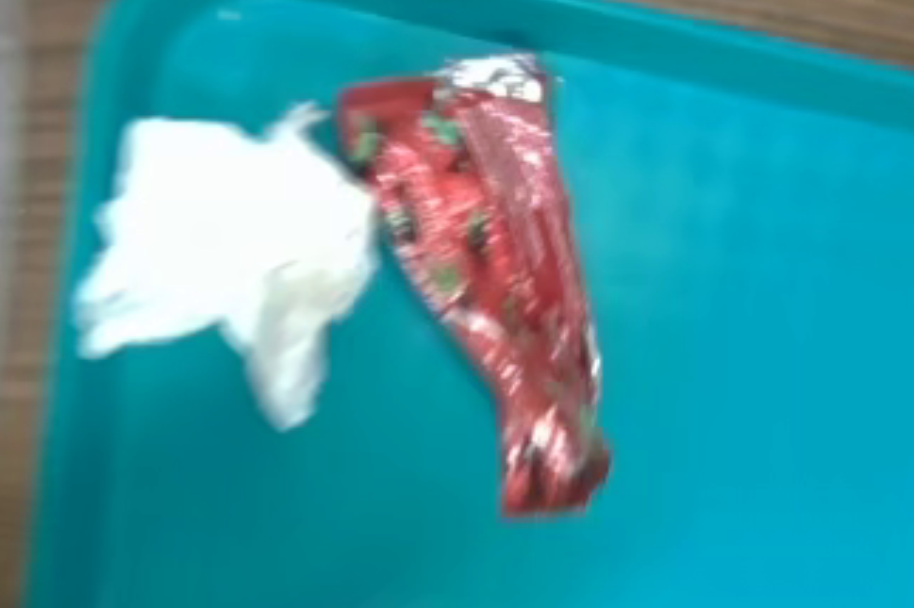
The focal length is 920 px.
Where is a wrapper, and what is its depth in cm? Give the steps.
Location: (488, 270)
Opposite edges: (438, 76), (516, 516)
Apparent size = √((516 - 438)² + (516 - 76)²) = 447 px
Physical size ≈ 13.2 cm
Depth = focal length × physical size / apparent size = 920 × 13.2 / 447 = 27.2 cm
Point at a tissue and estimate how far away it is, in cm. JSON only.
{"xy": [216, 255], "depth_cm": 24.6}
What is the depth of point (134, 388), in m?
0.273
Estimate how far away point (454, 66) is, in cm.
25.2
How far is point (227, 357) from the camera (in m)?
0.276
